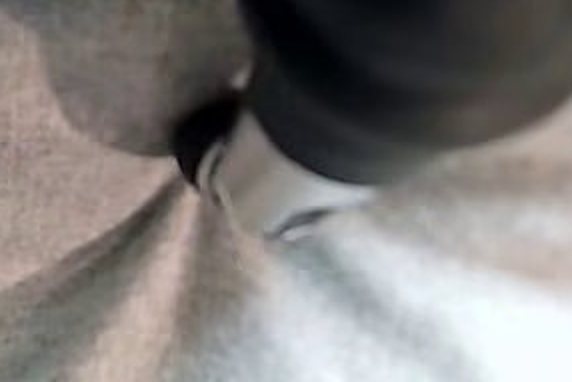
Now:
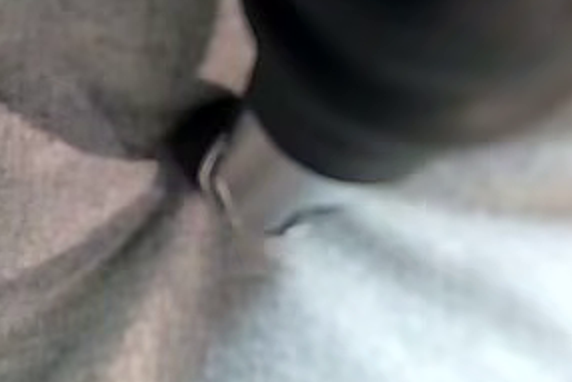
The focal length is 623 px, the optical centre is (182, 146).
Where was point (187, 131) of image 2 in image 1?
moved
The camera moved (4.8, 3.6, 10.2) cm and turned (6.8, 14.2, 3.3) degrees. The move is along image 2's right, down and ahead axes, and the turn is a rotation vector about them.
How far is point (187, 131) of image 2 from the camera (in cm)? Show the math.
Same point in image 1: it moved, so can't triangulate
Depth ≈ 12.1 cm
